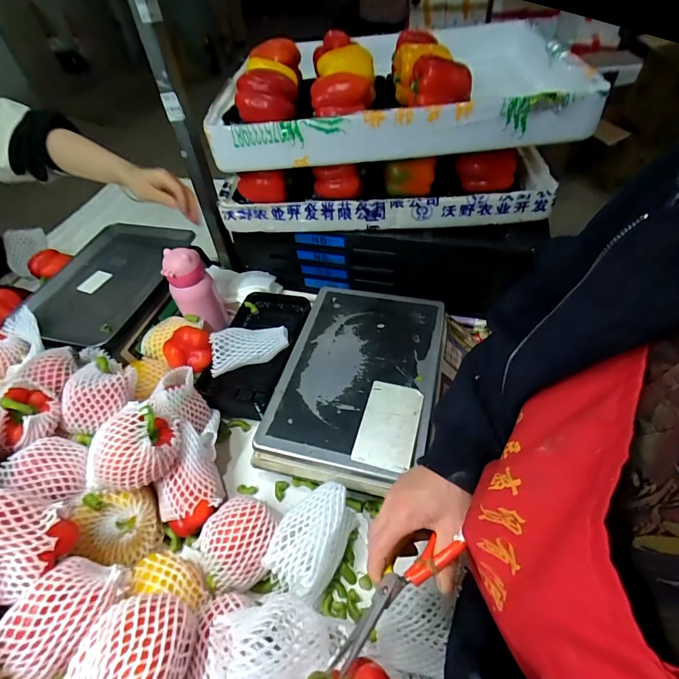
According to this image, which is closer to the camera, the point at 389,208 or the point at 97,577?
the point at 97,577

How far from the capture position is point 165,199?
2.132 feet

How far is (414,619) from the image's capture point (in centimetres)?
42.6

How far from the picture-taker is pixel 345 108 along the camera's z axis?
0.572 m

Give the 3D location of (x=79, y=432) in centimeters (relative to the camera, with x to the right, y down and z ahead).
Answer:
(-37.5, 13.4, 55.6)

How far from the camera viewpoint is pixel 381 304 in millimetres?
676

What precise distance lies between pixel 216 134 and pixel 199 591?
2.041ft

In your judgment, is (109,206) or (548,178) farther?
(109,206)

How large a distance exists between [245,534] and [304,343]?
0.937 feet

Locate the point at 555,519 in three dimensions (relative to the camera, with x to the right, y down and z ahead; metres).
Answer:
(0.139, 0.115, 0.247)

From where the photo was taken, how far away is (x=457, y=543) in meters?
0.350

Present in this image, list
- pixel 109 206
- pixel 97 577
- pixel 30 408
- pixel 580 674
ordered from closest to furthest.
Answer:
pixel 580 674
pixel 97 577
pixel 30 408
pixel 109 206

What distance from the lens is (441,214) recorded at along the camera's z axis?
0.667 metres

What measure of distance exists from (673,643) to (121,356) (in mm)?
750

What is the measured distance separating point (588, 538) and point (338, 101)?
60.9 cm

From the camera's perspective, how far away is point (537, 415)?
297mm

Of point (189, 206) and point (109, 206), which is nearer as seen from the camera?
point (189, 206)

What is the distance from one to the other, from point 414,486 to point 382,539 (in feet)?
0.192

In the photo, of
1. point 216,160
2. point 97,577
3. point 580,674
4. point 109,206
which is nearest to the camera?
point 580,674

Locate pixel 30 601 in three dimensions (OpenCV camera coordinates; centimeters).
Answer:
(-29.3, 24.8, 36.6)

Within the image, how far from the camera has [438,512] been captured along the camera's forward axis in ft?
1.223

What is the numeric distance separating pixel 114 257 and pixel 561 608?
3.026 feet

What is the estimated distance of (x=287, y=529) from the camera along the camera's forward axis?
1.511 feet
